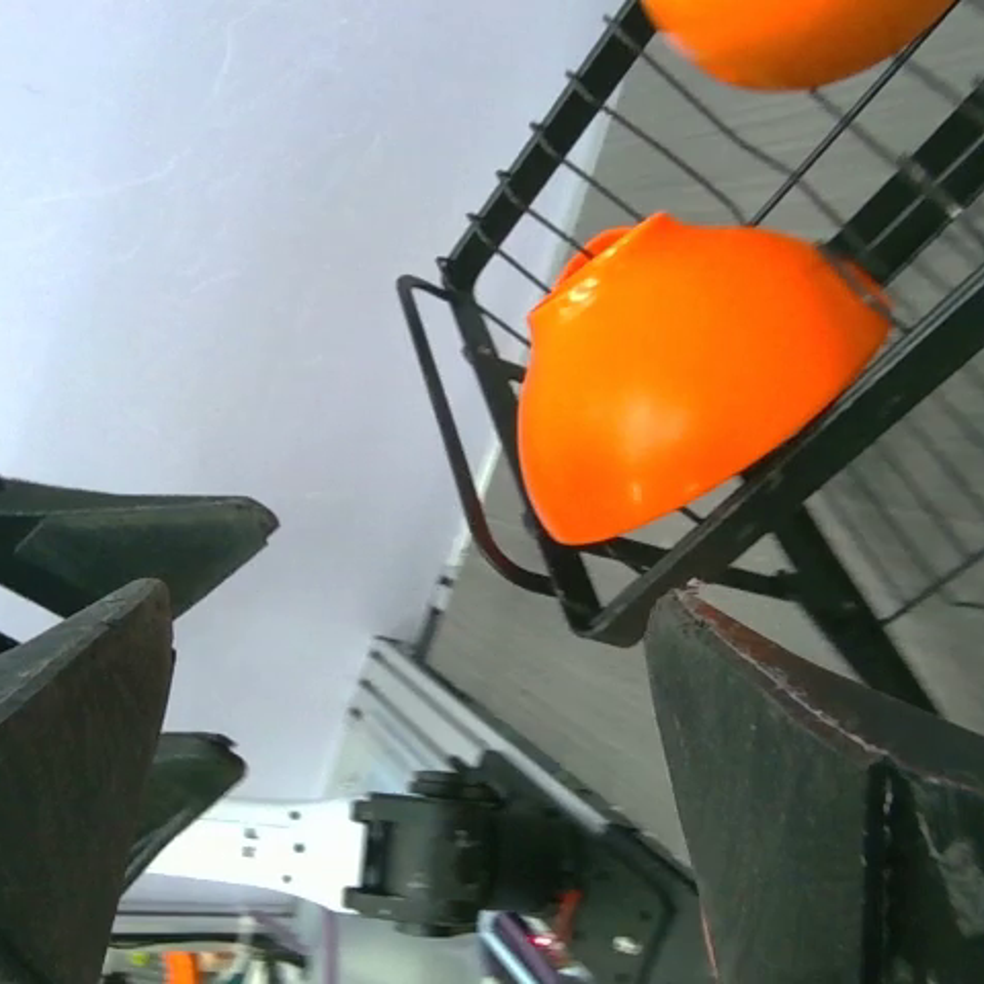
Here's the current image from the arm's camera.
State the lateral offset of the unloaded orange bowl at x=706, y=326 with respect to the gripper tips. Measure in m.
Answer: 0.071 m to the right, approximately.
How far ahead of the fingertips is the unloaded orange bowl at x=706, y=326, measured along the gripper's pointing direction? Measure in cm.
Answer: Looks like 8.7 cm.
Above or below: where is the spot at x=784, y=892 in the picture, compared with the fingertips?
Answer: The spot at x=784, y=892 appears below the fingertips in the picture.
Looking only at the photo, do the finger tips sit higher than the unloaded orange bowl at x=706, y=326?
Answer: No.
